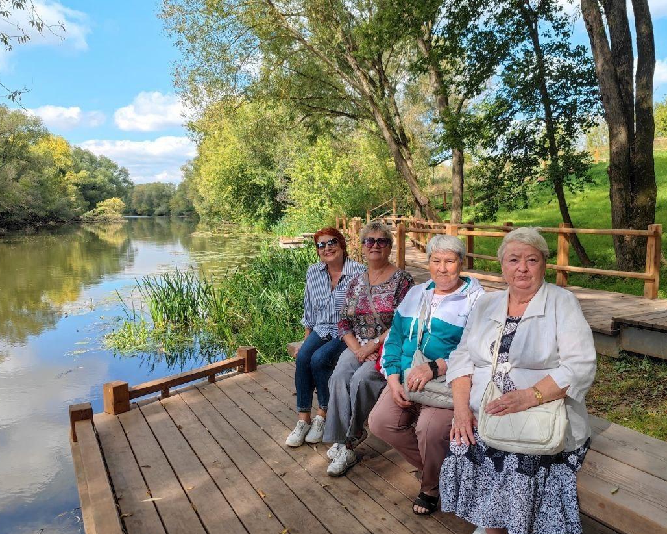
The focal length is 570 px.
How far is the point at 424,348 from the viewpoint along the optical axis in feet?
9.16

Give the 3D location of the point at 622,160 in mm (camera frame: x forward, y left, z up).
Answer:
(8033, -3970, 1462)

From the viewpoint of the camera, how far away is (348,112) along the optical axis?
18.0 meters

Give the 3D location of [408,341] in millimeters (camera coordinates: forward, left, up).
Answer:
(2854, -373, -371)

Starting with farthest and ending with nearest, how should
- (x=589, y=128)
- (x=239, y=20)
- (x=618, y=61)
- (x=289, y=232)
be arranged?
(x=289, y=232), (x=239, y=20), (x=589, y=128), (x=618, y=61)

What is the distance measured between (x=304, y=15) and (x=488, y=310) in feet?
43.5

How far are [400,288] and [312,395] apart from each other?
94 cm

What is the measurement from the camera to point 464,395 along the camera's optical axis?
7.90 ft

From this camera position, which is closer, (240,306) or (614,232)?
(614,232)

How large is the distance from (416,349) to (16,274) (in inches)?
725

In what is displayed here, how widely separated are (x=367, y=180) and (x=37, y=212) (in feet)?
89.6

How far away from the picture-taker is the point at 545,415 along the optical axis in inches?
82.6

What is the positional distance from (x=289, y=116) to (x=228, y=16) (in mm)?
3787

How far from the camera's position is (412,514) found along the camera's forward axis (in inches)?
106

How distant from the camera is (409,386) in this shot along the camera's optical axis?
2.69 metres

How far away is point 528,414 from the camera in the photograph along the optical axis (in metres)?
2.12

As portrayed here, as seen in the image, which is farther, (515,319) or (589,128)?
(589,128)

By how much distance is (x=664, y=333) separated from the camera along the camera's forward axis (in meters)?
5.10

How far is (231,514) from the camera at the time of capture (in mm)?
2731

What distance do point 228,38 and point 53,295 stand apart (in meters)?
7.76

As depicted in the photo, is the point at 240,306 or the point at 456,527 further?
the point at 240,306

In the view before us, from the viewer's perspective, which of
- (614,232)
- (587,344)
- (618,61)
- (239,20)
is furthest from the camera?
(239,20)

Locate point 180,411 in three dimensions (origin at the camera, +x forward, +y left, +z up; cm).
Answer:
(417, 113, -106)
